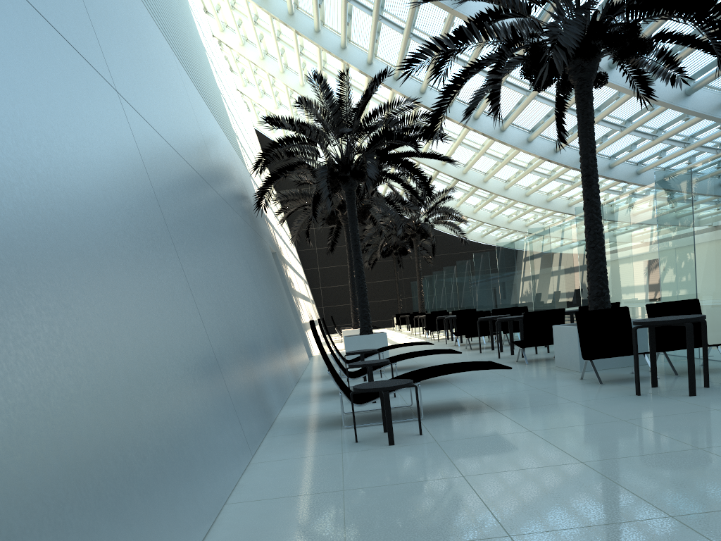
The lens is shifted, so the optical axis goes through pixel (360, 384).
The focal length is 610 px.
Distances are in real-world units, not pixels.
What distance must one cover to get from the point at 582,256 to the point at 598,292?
2.59 m

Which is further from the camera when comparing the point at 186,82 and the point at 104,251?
the point at 186,82

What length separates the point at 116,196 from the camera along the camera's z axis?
4.07 meters

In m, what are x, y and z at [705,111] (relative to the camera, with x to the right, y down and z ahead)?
(8.04, -6.35, 14.28)

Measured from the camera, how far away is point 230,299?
23.7 ft

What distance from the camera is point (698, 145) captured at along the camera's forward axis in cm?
1695

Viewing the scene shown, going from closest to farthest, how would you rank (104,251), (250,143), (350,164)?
1. (104,251)
2. (350,164)
3. (250,143)

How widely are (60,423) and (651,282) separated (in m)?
9.62

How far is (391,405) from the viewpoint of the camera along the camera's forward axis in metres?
7.59

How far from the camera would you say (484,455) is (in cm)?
468

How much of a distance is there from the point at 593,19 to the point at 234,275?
5780 mm

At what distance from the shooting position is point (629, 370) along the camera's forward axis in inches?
329

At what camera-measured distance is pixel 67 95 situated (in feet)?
12.3

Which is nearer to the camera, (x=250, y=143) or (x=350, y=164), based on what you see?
(x=350, y=164)

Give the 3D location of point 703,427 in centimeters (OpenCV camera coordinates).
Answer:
(268, 33, 480)

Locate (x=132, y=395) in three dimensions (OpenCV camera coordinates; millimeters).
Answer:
(-1171, 55, 3156)

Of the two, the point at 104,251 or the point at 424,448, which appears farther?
the point at 424,448

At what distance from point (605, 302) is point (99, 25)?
7.19m

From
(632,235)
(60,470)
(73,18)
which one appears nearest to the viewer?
(60,470)

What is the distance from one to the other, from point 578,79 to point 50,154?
7.94 metres

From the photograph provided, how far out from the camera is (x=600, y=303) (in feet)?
29.6

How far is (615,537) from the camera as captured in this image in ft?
9.51

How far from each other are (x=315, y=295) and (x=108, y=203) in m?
35.4
